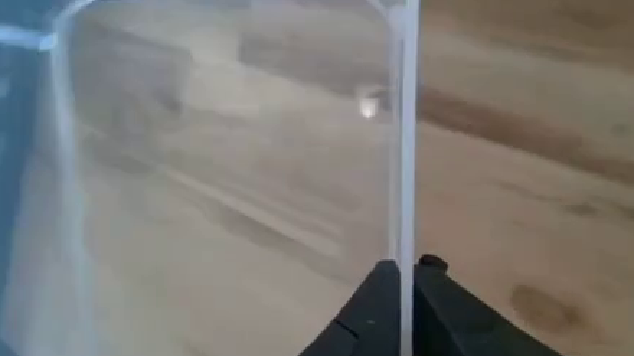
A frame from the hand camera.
Assess if the spot at pixel (394, 325) is at a larger distance from the camera than the spot at pixel (601, 110). Return a boolean. False
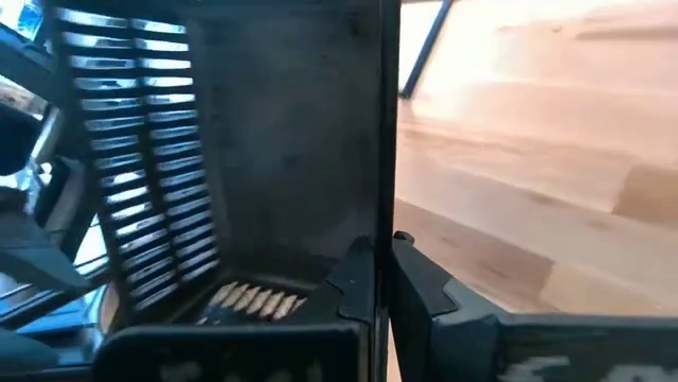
Assess if the spot at pixel (262, 266) is at a larger distance from the camera than the spot at pixel (372, 115). Return a boolean. True
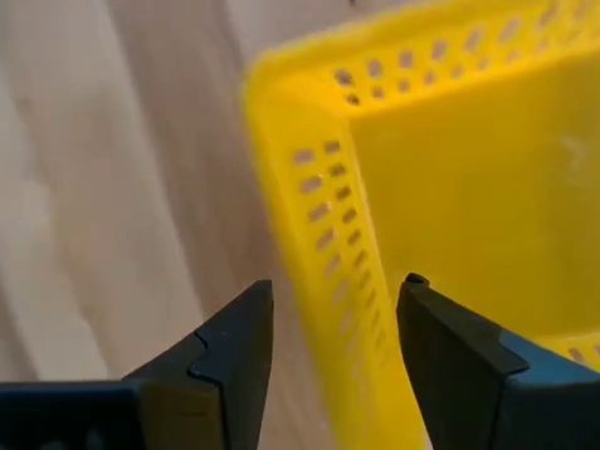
Assess if the spot at pixel (580, 273) is at a larger distance from the camera than the spot at pixel (54, 112). Return a boolean. False
